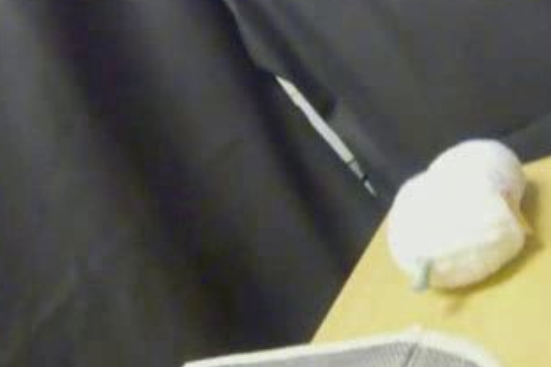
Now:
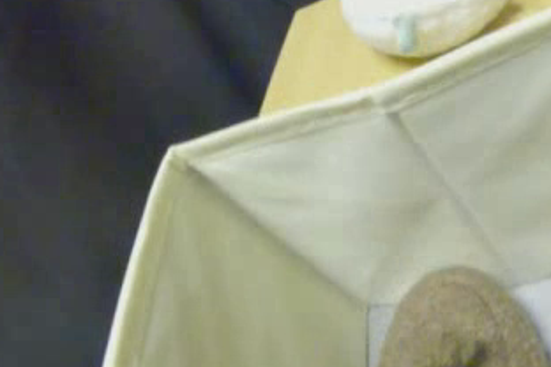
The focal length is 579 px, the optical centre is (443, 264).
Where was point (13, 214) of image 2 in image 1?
[124, 349]
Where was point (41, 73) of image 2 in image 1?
[163, 241]
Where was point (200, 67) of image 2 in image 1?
[309, 249]
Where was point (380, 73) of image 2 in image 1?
[420, 292]
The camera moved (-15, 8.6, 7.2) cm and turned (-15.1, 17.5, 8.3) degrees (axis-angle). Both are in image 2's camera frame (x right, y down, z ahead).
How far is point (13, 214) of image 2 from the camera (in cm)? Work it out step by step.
In image 1: (124, 349)
Lens distortion: too large to triangulate
Estimated depth ≈ 40.7 cm
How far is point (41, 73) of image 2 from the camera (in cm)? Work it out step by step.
In image 1: (163, 241)
Lens distortion: too large to triangulate
Estimated depth ≈ 42.2 cm
